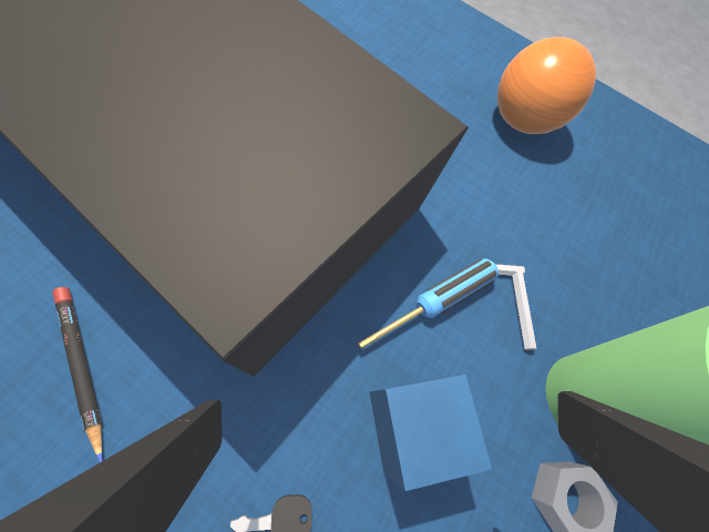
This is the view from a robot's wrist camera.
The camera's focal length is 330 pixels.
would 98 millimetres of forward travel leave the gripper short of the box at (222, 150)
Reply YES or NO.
NO

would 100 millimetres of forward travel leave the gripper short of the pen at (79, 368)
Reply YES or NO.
NO

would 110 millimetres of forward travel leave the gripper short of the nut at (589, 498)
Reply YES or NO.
NO

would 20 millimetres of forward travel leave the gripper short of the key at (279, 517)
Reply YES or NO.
YES

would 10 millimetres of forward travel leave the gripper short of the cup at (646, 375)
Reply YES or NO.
YES

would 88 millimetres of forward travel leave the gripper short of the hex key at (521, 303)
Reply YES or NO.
YES

